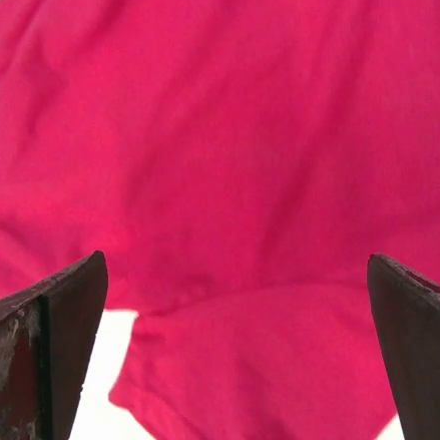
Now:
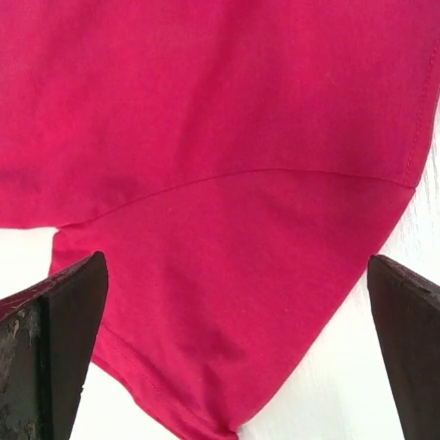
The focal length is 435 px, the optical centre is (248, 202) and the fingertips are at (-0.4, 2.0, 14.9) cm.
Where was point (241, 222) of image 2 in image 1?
[311, 325]
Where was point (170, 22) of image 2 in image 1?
[258, 144]
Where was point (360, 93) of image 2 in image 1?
[428, 225]
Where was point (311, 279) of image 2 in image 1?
[373, 383]
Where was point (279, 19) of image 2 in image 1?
[356, 150]
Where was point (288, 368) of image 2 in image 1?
out of view
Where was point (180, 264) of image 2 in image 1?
[250, 356]
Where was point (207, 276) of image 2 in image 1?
[274, 370]
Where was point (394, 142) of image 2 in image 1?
out of view
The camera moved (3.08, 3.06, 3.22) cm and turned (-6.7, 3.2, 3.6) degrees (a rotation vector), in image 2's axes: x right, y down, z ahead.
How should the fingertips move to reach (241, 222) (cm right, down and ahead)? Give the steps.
Same point in image 1: (311, 325)
Lens distortion: small
Corrected for the turn = (311, 325) rotated by (6.7, -3.2, -3.6) degrees = (291, 268)
Disparity in x = 291 - 241 = 50 px
Pixels from centre = 291 - 248 = 43 px
Depth = (focal length * move right - pixels from centre * move ahead) / disparity = (435 * 3.08 - 43 * 3.22) / 50 = (1339.8 - 138.46) / 50 = 1201.34 / 50 = 24.0 cm
Right of the camera = (x - centre x) * depth / focal length = (241 - 248) * 24.0 / 435 = -0.4 cm
Down from the camera = (y - centre y) * depth / focal length = (222 - 202) * 24.0 / 435 = 1.1 cm
Offset = (right, down, depth) - fingertips = (-0.4, 1.1, 24.0) - (-0.4, 2.0, 14.9) = (0.0, -0.9, 9.1) cm
Between the fingers? no
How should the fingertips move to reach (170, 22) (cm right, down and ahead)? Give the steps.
Same point in image 1: (258, 144)
Lens distortion: small
Corrected for the turn = (258, 144) rotated by (6.7, -3.2, -3.6) degrees = (228, 91)
Disparity in y = 91 - 22 = 69 px
Pixels from centre = 91 - 202 = -111 px
Depth = (focal length * move down - pixels from centre * move ahead) / disparity = (435 * 3.06 - (-111) * 3.22) / 69 = (1331.1 - (-357.42)) / 69 = 1688.52 / 69 = 24.5 cm
Right of the camera = (x - centre x) * depth / focal length = (170 - 248) * 24.5 / 435 = -4.4 cm
Down from the camera = (y - centre y) * depth / focal length = (22 - 202) * 24.5 / 435 = -10.1 cm
Offset = (right, down, depth) - fingertips = (-4.4, -10.1, 24.5) - (-0.4, 2.0, 14.9) = (-4.0, -12.1, 9.6) cm
Between the fingers? no
